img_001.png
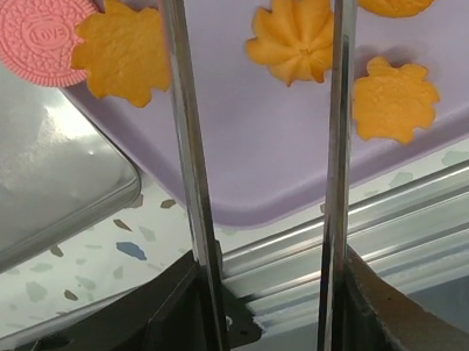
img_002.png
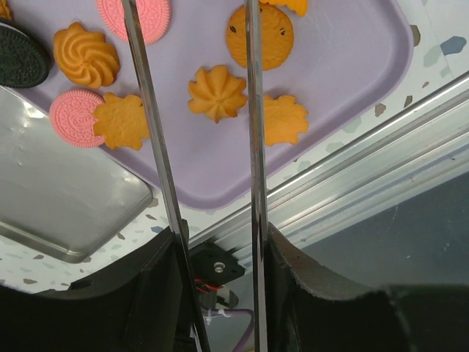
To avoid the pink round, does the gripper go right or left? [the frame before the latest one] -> Right
